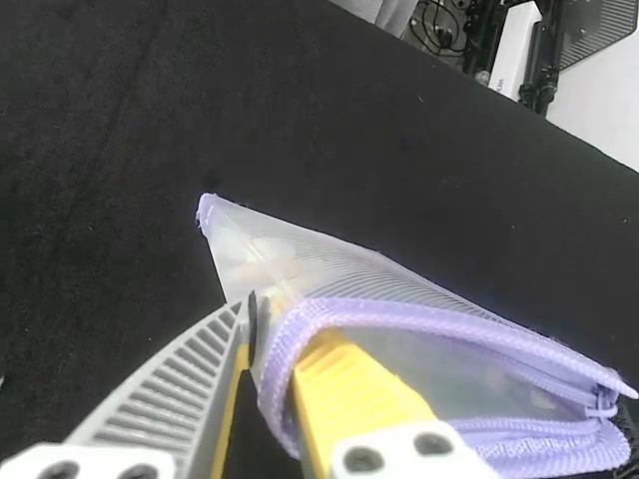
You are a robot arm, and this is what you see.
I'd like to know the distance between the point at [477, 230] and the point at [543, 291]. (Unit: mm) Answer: About 79 mm apart.
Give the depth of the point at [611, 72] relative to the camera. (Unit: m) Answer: Roughly 1.065 m.
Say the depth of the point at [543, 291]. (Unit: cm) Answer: That's 38.3 cm.
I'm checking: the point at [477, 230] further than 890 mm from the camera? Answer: No
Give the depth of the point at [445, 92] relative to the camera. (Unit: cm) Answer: Estimated at 38.1 cm.
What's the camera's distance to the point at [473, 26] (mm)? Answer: 1427 mm, roughly.
